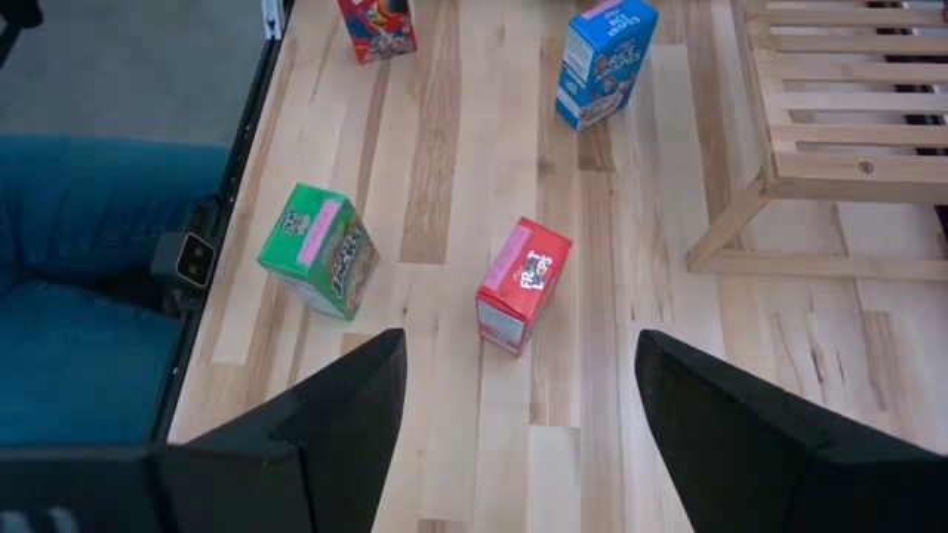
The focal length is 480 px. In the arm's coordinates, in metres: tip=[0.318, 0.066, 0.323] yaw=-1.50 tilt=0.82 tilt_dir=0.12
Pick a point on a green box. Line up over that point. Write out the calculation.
Green box: at (317, 253)
Where the gripper would land: (512, 463)
Gap right in the image ≈ -0.143 m
Gap up in the image ≈ 0.137 m
Image right, in the arm's axes = (cos(yaw), sin(yaw)) = (cos(-1.50), sin(-1.50)) = (0.071, -0.997)
Image up, in the arm's axes = (-sin(yaw), cos(yaw)) = (0.997, 0.071)
Move = gap right × image right + gap up × image up = -0.143 × (0.071, -0.997) + 0.137 × (0.997, 0.071) = (0.126, 0.152) m
New position = tip + move = (0.318, 0.066) + (0.126, 0.152) = (0.444, 0.218) m
Distance to move = √(0.126² + 0.152²) = 0.197 m
Lined up before the move (within 0.02 m)? 0.197 ≥ 0.02, so no
